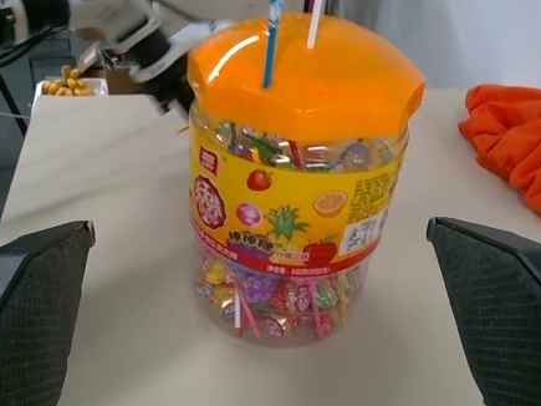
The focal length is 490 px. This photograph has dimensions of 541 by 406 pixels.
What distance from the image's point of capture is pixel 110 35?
42.5cm

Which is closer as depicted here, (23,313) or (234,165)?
(23,313)

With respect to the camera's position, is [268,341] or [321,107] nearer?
[321,107]

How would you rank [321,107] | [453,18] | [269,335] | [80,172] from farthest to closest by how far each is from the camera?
[453,18] > [80,172] > [269,335] > [321,107]

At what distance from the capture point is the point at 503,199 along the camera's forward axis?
58.6 centimetres

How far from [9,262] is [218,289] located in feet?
1.00

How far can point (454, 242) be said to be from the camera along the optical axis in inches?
3.80

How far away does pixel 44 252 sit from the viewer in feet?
0.25

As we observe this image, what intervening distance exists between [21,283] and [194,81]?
0.25 metres

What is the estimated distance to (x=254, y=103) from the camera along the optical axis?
0.27 m

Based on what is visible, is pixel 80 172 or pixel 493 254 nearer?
pixel 493 254

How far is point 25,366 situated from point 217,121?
9.27 inches

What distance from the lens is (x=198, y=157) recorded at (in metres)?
0.32

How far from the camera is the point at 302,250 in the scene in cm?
31.7

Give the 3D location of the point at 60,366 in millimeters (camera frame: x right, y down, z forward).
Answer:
(-36, 28, 82)

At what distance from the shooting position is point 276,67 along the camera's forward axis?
10.62 inches

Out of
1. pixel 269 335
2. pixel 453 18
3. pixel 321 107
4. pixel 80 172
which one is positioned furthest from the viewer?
pixel 453 18

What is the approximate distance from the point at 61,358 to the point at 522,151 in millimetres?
603

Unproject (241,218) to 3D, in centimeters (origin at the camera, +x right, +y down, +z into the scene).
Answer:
(-1.9, 0.9, 31.0)

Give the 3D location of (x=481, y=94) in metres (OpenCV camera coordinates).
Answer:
(0.289, -0.150, 0.684)

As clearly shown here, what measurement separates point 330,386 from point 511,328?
0.30 m

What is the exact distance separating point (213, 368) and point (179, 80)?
0.27 meters

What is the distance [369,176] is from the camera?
0.975 ft
